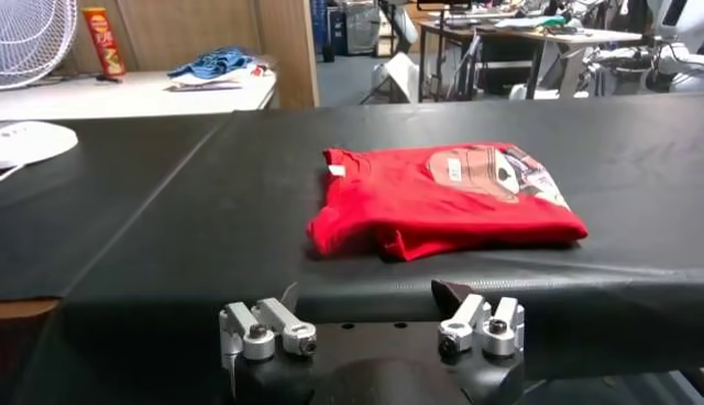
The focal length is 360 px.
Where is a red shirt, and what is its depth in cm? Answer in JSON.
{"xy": [441, 198], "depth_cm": 37.8}
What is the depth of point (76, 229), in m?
0.410
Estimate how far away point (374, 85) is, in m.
4.010
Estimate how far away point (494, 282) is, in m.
0.312
